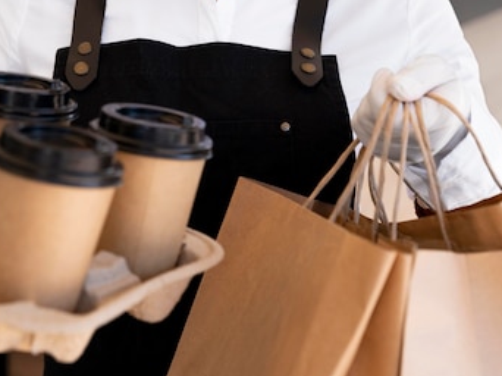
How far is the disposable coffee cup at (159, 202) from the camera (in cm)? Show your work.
Endpoints: (144, 104), (144, 279)
Physical span ≈ 13.6 cm
Apparent span = 279 − 104 = 175 px
Focal length ≈ 1300 px
Distance from the camera = focal length × physical span / apparent span = 1300 × 13.6 / 175 = 101.0 cm
